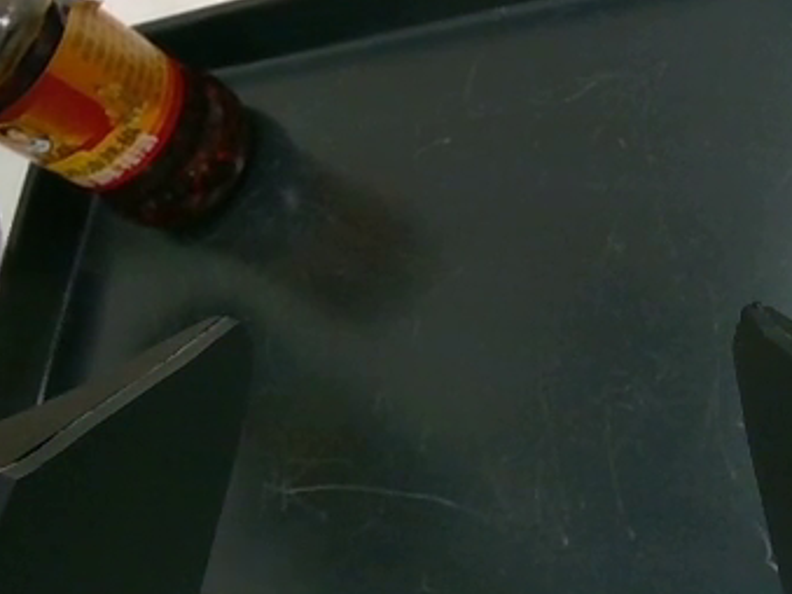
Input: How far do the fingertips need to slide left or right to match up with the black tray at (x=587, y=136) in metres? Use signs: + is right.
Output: 0.028
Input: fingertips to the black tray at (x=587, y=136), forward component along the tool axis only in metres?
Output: 0.136
